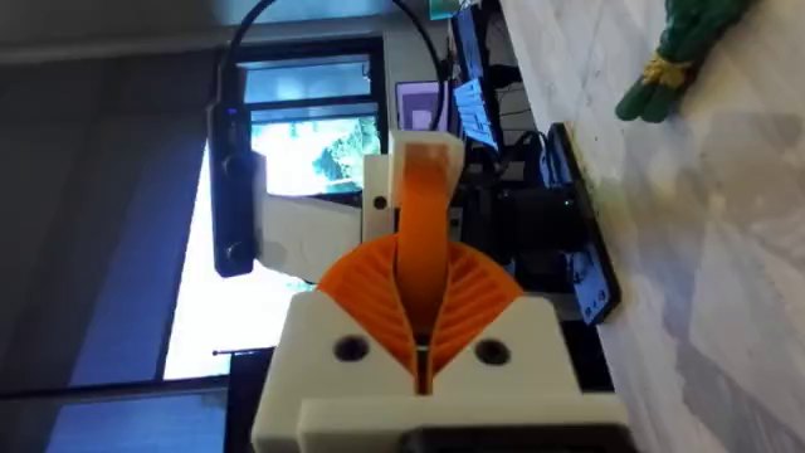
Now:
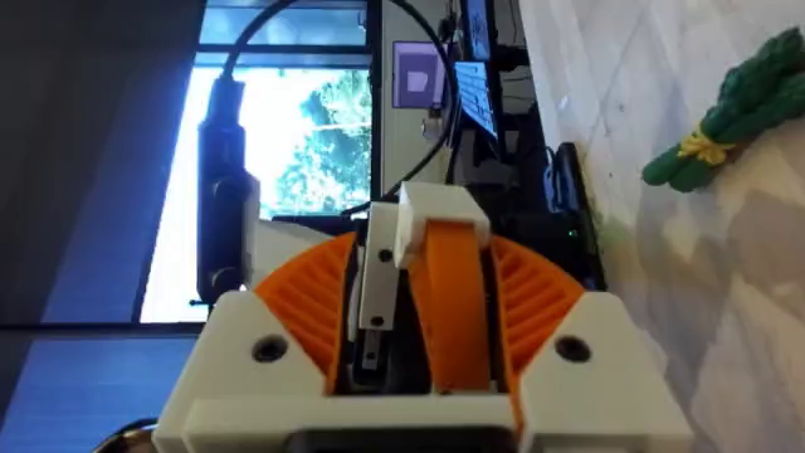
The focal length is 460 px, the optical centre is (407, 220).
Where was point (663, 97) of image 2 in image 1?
[630, 50]
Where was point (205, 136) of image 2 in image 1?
[213, 116]
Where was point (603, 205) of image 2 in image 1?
[593, 169]
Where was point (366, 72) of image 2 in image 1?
[373, 119]
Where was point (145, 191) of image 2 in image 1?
[167, 249]
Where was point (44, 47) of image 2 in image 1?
[72, 122]
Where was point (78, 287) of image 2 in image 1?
[105, 347]
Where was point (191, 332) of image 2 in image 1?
[212, 386]
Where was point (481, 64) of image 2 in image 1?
[475, 80]
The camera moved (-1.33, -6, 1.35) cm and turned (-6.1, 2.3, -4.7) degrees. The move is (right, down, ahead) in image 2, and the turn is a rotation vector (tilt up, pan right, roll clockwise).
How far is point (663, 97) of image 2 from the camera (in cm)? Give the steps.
Match in image 1: (630, 50)
Lens distortion: small
Without the rotation = (630, 50) rotated by (6.1, -2.3, 4.7) degrees = (632, 15)
Parallax in y = 15 - 97 = -82 px
Pixels from centre = 15 - 220 = -205 px
Depth = (focal length * move down - pixels from centre * move ahead) / parallax = (460 * (-6) - (-205) * 1.35) / (-82) = (-2760 - (-276.75)) / (-82) = -2483.25 / (-82) = 30.3 cm
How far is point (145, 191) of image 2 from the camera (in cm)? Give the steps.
Match in image 1: (167, 249)
Lens distortion: small
Without the rotation = (167, 249) rotated by (6.1, -2.3, 4.7) degrees = (143, 179)
Parallax in y = 179 - 191 = -12 px
Pixels from centre = 179 - 220 = -41 px
Depth = (focal length * move down - pixels from centre * move ahead) / parallax = (460 * (-6) - (-41) * 1.35) / (-12) = (-2760 - (-55.35)) / (-12) = -2704.65 / (-12) = 225.4 cm
